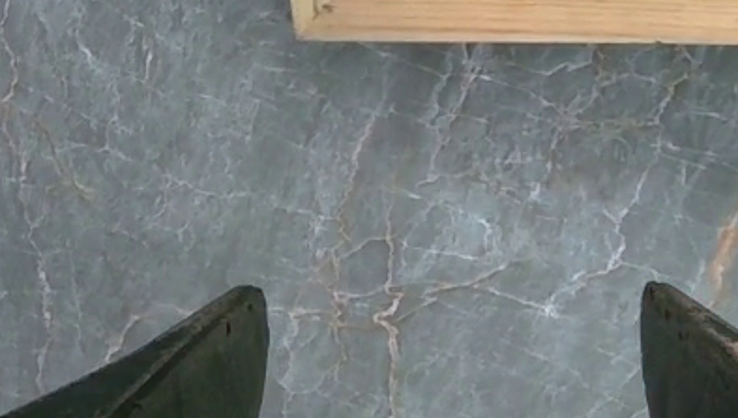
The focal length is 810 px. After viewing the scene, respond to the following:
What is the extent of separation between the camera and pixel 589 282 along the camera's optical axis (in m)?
0.239

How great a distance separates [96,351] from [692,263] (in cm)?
20.4

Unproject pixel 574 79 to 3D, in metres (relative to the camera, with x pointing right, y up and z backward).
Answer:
(0.056, 0.035, -0.215)

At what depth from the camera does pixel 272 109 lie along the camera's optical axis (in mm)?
241

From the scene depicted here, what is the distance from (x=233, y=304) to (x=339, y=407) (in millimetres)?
159

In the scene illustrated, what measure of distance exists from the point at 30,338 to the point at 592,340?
0.643ft

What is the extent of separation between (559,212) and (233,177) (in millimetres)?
99

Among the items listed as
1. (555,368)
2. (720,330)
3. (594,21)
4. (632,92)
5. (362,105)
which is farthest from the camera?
(555,368)

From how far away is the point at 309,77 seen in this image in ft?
0.766

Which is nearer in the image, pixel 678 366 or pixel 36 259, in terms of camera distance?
pixel 678 366

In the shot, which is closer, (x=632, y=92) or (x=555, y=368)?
(x=632, y=92)

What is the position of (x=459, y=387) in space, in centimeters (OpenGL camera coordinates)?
(3.1, -5.9, -26.6)

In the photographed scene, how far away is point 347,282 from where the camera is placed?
25.9 centimetres

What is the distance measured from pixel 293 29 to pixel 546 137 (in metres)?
0.077

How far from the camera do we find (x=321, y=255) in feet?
0.845

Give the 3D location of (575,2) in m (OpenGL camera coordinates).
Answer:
(0.049, 0.049, -0.188)

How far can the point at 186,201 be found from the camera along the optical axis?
0.856ft

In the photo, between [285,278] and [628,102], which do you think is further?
[285,278]

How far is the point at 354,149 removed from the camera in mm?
239

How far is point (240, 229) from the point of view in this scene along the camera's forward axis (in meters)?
0.261

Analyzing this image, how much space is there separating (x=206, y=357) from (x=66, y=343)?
0.664 ft

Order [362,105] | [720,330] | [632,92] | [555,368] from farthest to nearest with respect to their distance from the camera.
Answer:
[555,368] > [362,105] > [632,92] > [720,330]

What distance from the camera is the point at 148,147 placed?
0.256 m
